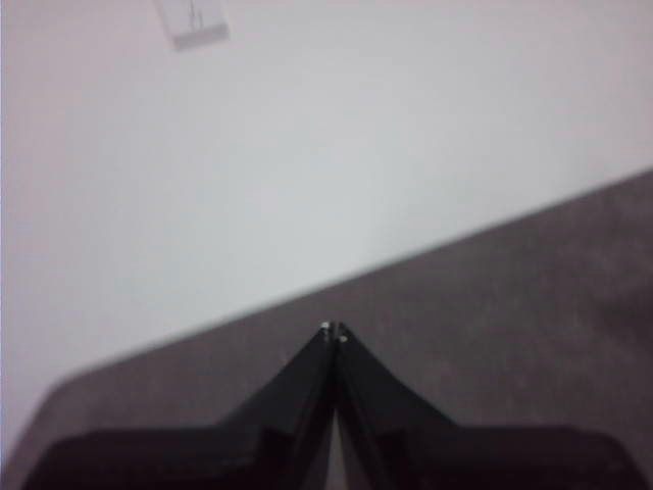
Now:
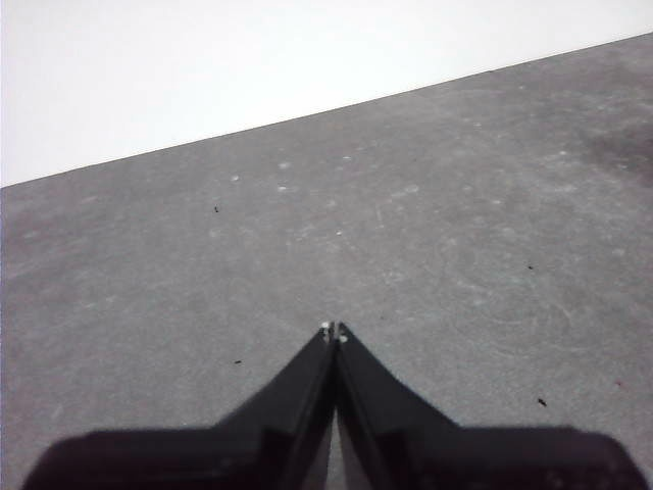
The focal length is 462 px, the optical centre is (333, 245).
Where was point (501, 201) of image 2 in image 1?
[528, 384]
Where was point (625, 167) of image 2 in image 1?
[635, 339]
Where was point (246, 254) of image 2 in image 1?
hidden
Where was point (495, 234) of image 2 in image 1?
hidden
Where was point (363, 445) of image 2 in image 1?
on the gripper
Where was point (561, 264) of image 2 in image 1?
hidden
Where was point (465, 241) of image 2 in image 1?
hidden
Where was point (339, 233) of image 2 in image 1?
hidden
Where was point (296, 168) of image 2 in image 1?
hidden
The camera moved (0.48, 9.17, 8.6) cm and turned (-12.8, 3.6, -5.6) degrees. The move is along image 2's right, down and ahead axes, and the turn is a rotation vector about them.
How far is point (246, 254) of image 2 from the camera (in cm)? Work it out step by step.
Match in image 1: hidden, so can't triangulate
Estimated depth ≈ 42.6 cm
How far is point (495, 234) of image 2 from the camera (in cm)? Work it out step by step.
Match in image 1: hidden, so can't triangulate
Estimated depth ≈ 39.2 cm
